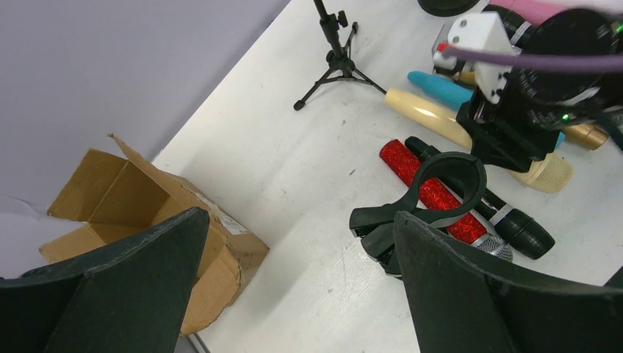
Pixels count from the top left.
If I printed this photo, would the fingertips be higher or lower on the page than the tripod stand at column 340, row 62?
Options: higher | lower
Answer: lower
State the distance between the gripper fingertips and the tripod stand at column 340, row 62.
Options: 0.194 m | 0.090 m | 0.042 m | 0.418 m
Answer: 0.418 m
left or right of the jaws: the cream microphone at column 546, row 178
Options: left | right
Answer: right
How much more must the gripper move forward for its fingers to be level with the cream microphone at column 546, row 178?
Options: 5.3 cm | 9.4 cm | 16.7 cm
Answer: 16.7 cm
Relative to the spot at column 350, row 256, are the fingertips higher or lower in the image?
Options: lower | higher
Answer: higher
